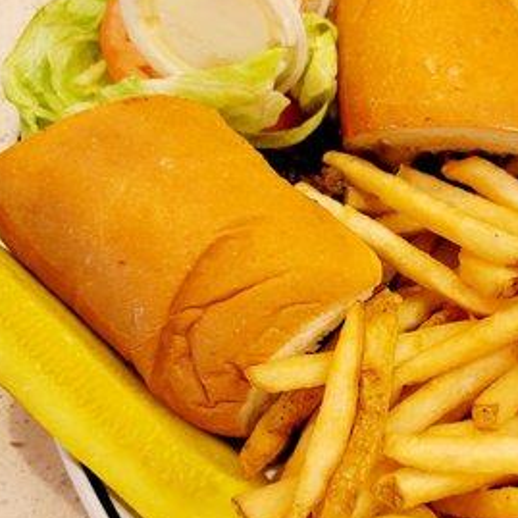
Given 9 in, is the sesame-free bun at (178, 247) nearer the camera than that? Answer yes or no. no
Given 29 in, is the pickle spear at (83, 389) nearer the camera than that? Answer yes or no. yes
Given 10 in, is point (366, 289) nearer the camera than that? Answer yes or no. no
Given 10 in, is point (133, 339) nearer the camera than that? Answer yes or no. no
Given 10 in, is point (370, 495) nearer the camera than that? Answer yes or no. no
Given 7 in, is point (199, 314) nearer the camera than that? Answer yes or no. no
